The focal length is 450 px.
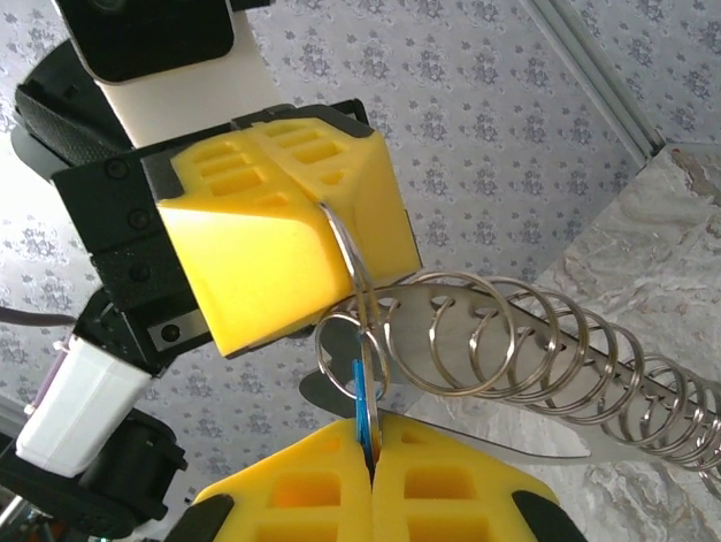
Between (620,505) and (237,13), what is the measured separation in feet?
1.711

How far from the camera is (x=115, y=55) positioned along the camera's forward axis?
0.120 meters

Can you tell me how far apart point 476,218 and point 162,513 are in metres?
0.606

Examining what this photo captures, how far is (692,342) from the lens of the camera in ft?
1.583

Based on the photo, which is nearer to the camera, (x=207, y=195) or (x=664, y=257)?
(x=207, y=195)

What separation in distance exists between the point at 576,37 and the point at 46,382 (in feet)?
2.593

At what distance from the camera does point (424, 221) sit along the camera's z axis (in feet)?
2.457

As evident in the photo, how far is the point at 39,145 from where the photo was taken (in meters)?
0.196

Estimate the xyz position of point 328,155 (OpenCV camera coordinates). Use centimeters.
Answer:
(-0.7, -2.5, 9.9)

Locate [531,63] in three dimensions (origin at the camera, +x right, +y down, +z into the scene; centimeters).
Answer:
(26.9, -32.5, 69.8)

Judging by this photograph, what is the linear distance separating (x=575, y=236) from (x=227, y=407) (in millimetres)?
693

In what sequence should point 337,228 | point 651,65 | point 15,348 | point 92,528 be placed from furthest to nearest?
1. point 15,348
2. point 651,65
3. point 92,528
4. point 337,228

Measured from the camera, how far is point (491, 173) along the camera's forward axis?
2.438 feet

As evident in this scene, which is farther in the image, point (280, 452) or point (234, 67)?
point (234, 67)

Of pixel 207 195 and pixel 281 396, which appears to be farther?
pixel 281 396

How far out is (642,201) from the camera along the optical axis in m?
0.675

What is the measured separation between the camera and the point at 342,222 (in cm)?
7.4

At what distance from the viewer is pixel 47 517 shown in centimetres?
41.1

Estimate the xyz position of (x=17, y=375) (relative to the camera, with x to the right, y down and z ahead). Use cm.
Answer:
(-54.2, 16.6, 70.7)

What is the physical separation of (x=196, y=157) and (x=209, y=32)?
46 millimetres

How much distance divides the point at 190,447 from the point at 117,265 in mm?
765

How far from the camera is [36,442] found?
33.8cm

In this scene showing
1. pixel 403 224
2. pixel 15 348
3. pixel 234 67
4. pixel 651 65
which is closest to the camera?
pixel 403 224
